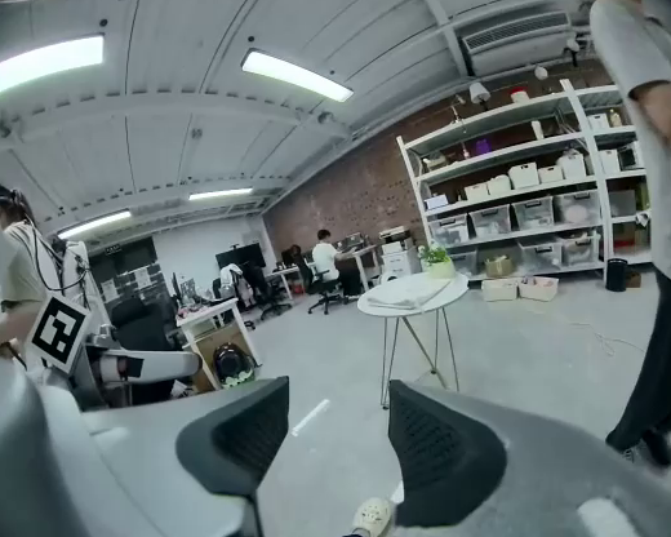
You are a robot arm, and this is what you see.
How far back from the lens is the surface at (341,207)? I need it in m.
Estimated at 3.697 m.
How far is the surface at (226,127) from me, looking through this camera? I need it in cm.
The surface at (226,127) sits about 206.2 cm away.
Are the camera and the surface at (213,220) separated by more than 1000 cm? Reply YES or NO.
NO
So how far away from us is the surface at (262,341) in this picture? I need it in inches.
The surface at (262,341) sits about 98.4 in away.
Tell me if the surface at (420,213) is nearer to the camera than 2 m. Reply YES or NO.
NO
